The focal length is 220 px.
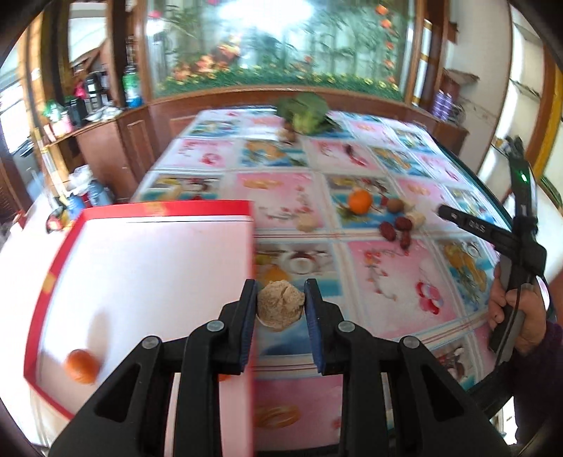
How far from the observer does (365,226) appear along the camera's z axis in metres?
0.262

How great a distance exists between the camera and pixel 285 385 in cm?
13.5

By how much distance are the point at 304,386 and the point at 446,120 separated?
5.694 feet

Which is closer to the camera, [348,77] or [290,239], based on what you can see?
[290,239]

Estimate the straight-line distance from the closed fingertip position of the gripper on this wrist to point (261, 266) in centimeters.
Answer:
8.7

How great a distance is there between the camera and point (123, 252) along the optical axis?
0.659ft

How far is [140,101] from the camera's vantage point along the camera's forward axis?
94.3 cm

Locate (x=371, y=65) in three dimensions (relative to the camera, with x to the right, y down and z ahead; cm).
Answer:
(60.7, -109.0, 100.8)

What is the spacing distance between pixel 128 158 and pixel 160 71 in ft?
1.959

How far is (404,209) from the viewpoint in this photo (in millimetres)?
277

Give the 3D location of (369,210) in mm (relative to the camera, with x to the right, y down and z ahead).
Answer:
(120, -29, 269)

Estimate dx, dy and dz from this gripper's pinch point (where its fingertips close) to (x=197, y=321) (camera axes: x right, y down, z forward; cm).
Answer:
(-6.7, 3.9, 2.9)

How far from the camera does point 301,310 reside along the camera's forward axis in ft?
0.342

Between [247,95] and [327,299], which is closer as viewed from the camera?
[327,299]

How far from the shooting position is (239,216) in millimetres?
240

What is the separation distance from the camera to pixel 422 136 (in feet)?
1.751

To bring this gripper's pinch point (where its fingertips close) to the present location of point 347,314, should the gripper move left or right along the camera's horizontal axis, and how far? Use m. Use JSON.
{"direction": "right", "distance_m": 0.063}

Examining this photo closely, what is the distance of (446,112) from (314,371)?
170.6 centimetres

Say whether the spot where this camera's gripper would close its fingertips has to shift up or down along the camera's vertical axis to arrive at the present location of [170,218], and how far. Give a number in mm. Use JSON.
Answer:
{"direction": "up", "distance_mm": 51}

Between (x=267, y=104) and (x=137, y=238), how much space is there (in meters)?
1.160

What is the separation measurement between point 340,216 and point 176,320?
0.222m

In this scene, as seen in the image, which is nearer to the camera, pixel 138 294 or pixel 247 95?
pixel 138 294

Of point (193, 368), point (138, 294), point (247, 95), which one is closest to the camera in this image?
point (193, 368)

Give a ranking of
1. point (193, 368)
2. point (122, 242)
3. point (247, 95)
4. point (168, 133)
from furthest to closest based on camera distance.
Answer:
point (168, 133) → point (247, 95) → point (122, 242) → point (193, 368)

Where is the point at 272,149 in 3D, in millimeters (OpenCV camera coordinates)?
(-13, -160, 399)

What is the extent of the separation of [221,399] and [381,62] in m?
1.674

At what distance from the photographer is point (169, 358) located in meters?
0.062
